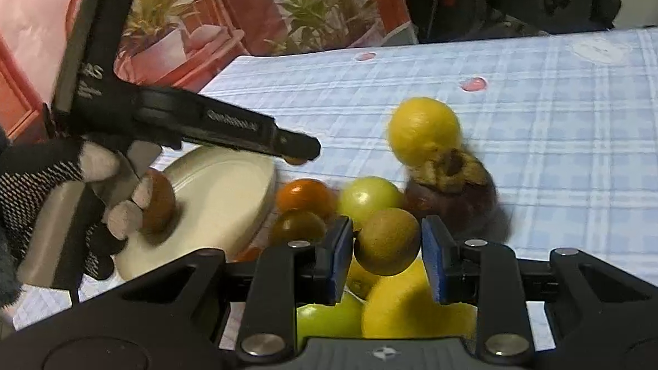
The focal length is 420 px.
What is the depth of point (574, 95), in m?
0.337
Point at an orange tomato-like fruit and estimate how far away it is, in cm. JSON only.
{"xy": [305, 194], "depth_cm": 30.0}
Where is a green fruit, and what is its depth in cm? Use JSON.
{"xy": [370, 194], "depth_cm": 27.0}
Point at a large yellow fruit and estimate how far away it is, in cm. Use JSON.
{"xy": [422, 129], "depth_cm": 29.7}
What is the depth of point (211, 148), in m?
0.428
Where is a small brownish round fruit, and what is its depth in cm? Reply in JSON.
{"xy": [296, 224], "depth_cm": 26.6}
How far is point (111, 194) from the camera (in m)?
0.205
